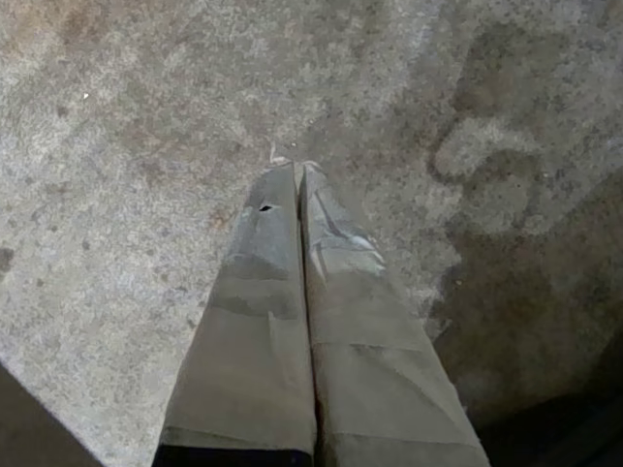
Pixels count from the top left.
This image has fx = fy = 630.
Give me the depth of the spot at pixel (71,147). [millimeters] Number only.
490

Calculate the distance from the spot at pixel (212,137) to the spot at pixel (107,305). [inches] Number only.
6.7

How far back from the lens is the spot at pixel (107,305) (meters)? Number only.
0.522

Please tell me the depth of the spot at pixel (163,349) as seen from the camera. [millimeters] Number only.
534

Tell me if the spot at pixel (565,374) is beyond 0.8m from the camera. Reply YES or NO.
NO.

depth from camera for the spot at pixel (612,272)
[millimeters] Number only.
543

